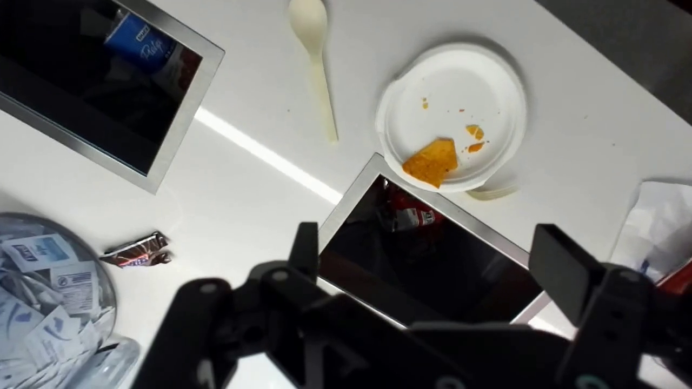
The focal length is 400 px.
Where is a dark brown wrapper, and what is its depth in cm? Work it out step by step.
Pixel: (137, 251)
Edges: (99, 257), (166, 246)
Apparent size = √((166 - 99)² + (257 - 246)²) = 68 px
Real size ≈ 8.1 cm
Distance = focal length × real size / apparent size = 400 × 8.1 / 68 = 47.6 cm
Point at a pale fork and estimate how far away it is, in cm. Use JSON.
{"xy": [494, 193], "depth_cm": 43.8}
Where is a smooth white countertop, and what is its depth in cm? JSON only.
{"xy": [243, 189], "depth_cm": 44.9}
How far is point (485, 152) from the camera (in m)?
0.418
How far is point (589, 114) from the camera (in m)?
0.402
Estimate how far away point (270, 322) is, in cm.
11.4
